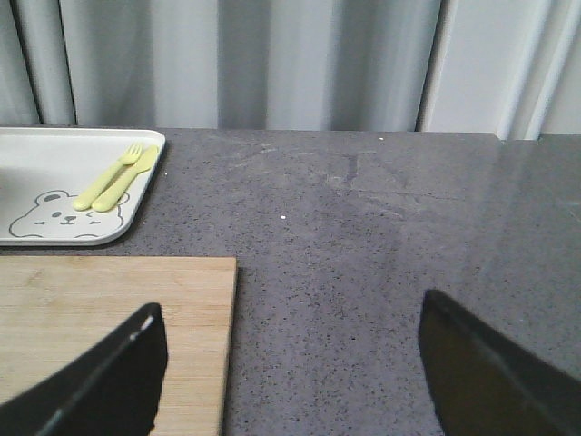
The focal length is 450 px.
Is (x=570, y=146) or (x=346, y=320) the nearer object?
(x=346, y=320)

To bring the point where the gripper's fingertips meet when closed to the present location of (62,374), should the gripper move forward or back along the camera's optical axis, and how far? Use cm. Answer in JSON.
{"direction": "back", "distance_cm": 3.5}

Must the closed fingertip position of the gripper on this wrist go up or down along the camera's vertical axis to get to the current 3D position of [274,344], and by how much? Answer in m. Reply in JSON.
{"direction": "down", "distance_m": 0.078}

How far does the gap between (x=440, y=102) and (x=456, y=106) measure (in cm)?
2.7

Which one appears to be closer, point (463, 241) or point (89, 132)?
point (463, 241)

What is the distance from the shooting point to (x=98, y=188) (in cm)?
52.4

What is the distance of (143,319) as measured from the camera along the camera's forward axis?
0.338ft

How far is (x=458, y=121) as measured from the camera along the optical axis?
708 millimetres

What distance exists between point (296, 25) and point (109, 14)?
0.264m

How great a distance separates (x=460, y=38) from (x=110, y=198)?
1.698ft

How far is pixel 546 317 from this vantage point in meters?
0.397

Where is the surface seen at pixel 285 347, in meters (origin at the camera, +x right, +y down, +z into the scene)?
(-0.002, 0.112, 0.358)

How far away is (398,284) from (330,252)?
0.250 feet

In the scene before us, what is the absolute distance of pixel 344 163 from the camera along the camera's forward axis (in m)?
0.626

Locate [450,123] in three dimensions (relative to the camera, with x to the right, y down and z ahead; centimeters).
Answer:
(25.8, -13.2, 71.0)

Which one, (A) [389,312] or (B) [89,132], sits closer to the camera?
(A) [389,312]

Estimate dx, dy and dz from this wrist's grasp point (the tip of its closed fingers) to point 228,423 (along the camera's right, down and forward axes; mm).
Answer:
(-43, 113, 187)

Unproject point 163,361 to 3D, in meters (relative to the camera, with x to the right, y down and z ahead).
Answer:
(-0.031, 0.039, 0.113)

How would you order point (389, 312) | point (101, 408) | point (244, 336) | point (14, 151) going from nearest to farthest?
1. point (101, 408)
2. point (244, 336)
3. point (389, 312)
4. point (14, 151)

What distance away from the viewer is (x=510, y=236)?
49.5cm

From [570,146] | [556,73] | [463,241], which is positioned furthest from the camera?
[570,146]

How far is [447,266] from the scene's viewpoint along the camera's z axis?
1.472 ft

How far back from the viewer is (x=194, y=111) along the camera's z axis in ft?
2.345

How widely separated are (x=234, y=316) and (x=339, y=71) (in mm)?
436

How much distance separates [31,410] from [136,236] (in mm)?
416

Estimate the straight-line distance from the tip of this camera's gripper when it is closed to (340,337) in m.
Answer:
0.266

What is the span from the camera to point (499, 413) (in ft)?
0.254
